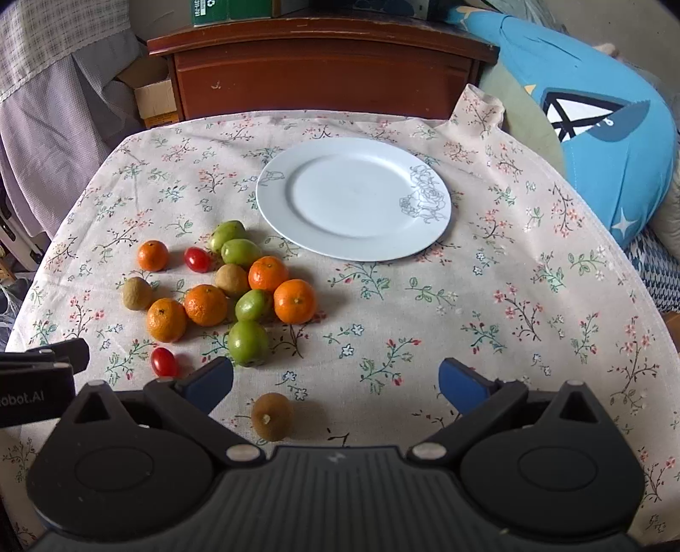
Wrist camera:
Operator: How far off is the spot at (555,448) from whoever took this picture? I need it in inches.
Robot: about 1.8 in
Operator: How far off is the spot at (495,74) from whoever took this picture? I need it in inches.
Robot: about 13.1 in
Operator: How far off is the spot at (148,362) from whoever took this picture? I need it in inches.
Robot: about 8.2 in
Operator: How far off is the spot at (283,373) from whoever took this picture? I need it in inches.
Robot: about 8.4 in
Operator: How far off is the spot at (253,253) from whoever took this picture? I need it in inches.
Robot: about 10.0 in
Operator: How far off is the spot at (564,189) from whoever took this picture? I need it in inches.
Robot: about 9.4 in
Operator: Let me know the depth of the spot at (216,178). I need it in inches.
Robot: about 13.4 in
